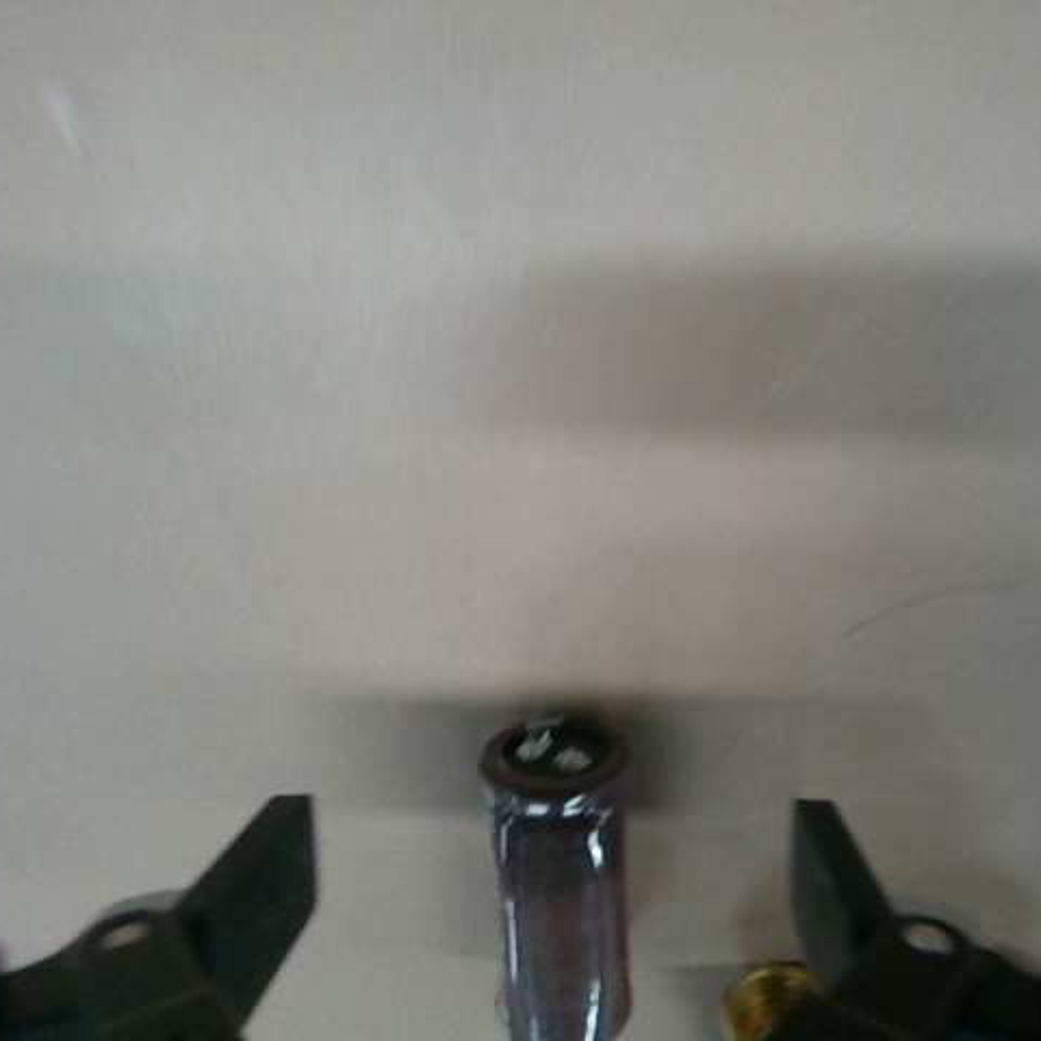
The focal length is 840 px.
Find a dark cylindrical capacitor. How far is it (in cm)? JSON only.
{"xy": [551, 881], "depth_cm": 15.9}
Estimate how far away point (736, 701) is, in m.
0.176
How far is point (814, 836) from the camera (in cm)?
13.6
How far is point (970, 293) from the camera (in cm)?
15.2
